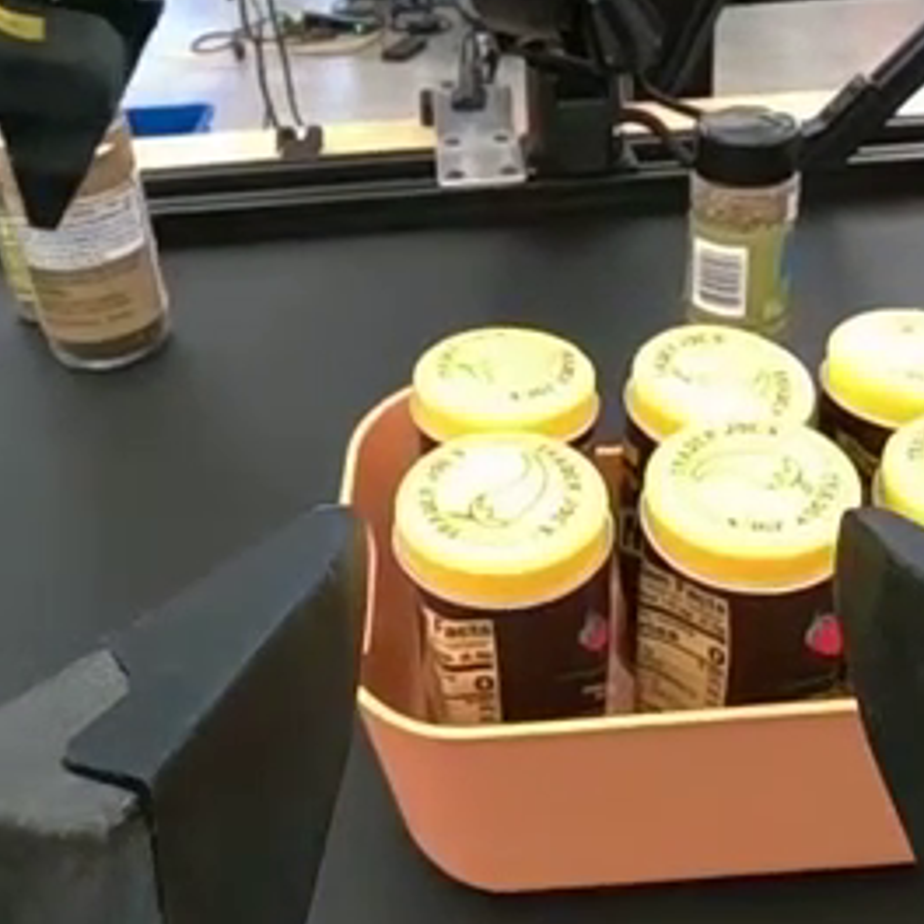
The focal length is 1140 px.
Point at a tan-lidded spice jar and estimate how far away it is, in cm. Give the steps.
Location: (505, 498)
Opposite edges: (411, 579), (607, 579)
Span in pixels = 607 - 411 = 196 px
Actual span ~ 4.4 cm
Distance = focal length * actual span / span in pixels = 1140 * 4.4 / 196 = 25.6 cm
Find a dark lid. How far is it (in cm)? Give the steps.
Location: (747, 134)
Opposite edges: (696, 142), (801, 152)
Span in pixels = sqrt((801 - 696)**2 + (152 - 142)**2) = 105 px
Actual span ~ 4.2 cm
Distance = focal length * actual span / span in pixels = 1140 * 4.2 / 105 = 45.6 cm
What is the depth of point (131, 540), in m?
0.424
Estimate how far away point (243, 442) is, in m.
0.474
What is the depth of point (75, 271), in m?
0.511
